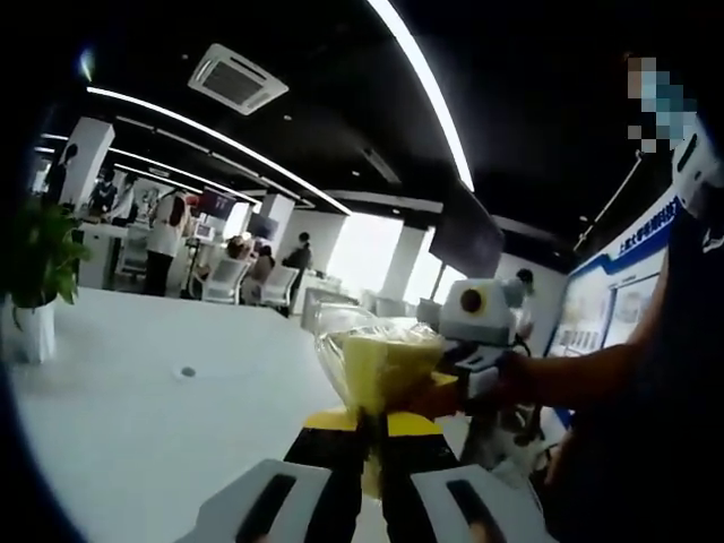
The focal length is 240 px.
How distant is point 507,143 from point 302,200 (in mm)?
5054

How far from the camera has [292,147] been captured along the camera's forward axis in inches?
124.02

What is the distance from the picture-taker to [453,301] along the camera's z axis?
0.24m

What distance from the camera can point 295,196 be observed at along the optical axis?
17.753 ft

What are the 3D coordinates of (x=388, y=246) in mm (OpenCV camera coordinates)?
(299, -994, 4991)

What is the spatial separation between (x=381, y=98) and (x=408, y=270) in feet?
10.97

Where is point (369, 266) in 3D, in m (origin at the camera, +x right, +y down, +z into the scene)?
(-0.108, -0.568, 5.079)

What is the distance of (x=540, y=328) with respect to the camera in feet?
10.54

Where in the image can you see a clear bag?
(379,367)

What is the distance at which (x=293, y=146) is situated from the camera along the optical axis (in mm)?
3101

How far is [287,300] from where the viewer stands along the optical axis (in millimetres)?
3045

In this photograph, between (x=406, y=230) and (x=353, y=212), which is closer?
(x=406, y=230)

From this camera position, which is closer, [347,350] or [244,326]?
[347,350]

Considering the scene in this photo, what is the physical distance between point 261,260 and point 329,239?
2.81 metres

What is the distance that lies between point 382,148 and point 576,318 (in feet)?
11.27

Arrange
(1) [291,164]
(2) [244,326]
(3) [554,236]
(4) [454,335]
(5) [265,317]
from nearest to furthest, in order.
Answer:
(4) [454,335] → (2) [244,326] → (5) [265,317] → (3) [554,236] → (1) [291,164]

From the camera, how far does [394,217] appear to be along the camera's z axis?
502.8cm

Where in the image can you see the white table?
(125, 431)

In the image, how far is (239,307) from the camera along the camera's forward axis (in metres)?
1.08
